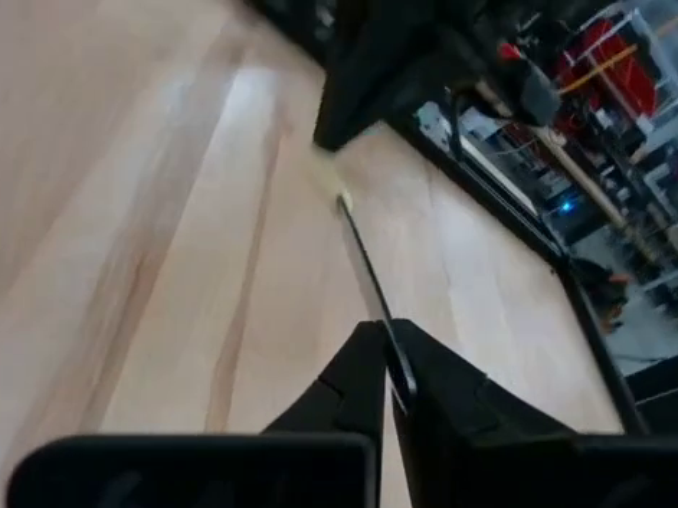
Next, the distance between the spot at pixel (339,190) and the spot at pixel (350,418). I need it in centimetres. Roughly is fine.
33 cm

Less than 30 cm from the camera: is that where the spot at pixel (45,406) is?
yes

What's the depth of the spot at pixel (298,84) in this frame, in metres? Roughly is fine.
0.44 m

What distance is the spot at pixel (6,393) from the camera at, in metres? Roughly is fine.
0.15 m

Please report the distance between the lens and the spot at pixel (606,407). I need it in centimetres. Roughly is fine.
54 cm

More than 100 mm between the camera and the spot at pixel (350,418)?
no

